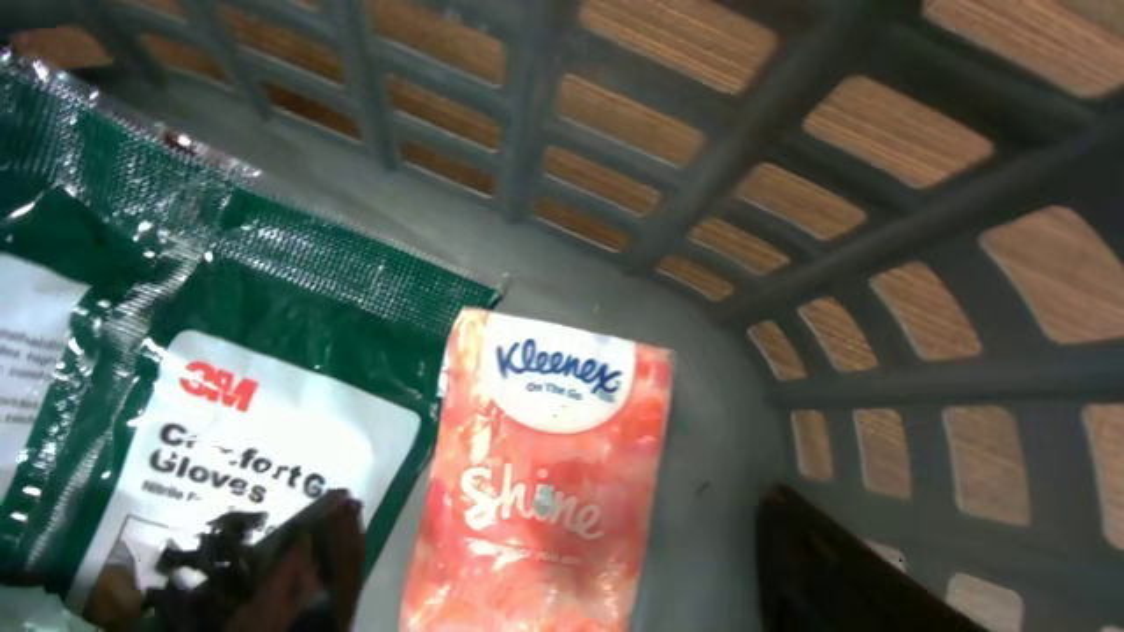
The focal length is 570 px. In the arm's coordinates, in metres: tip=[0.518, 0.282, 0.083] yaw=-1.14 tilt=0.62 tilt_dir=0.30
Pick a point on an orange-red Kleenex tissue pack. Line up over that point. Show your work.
Orange-red Kleenex tissue pack: at (547, 466)
Spot straight below the gripper: (544, 490)
Offset right in the picture ~ 0.001 m
Offset up in the picture ~ 0.005 m
Picture right, in the arm's axes = (cos(yaw), sin(yaw)) = (cos(-1.14), sin(-1.14)) = (0.418, -0.909)
Picture up, in the arm's axes = (-sin(yaw), cos(yaw)) = (0.909, 0.418)
Move = offset right * picture right + offset up * picture up = 0.001 * (0.418, -0.909) + 0.005 * (0.909, 0.418) = (0.005, 0.001) m
Target = tip + move = (0.518, 0.282) + (0.005, 0.001) = (0.523, 0.283) m
Length of the move = sqrt(0.005**2 + 0.001**2) = 0.005 m
Lined up before moving (within 0.02 m)? 0.005 < 0.02, so yes
